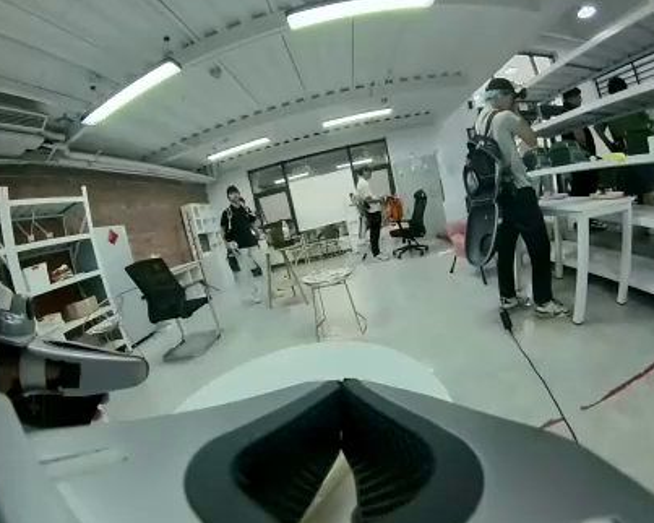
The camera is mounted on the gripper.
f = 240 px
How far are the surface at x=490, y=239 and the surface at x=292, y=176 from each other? I get 5.59 m.
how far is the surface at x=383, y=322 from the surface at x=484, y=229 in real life ~1.49 m
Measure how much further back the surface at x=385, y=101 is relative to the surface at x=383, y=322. The surface at x=385, y=101 is 2.46 m farther back.
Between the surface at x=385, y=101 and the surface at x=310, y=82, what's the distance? roughly 2.12 m
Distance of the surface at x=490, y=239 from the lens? The camera is 1.97 m from the surface at x=490, y=239.
